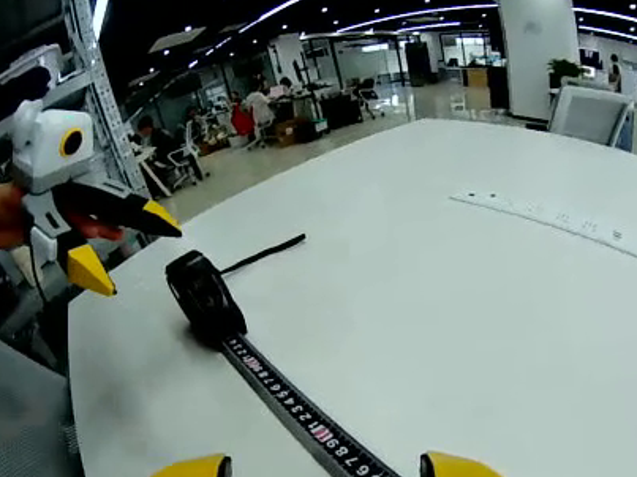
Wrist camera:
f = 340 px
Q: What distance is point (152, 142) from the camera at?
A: approx. 425.7 cm
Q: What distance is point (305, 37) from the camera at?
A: approx. 552.9 cm
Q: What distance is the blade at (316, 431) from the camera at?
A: approx. 19.8 cm
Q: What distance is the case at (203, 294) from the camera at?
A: approx. 29.6 cm
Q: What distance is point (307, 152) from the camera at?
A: approx. 414.4 cm
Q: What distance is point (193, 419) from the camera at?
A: approx. 23.9 cm
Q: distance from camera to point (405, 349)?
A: approx. 25.7 cm
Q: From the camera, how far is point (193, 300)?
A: approx. 29.6 cm
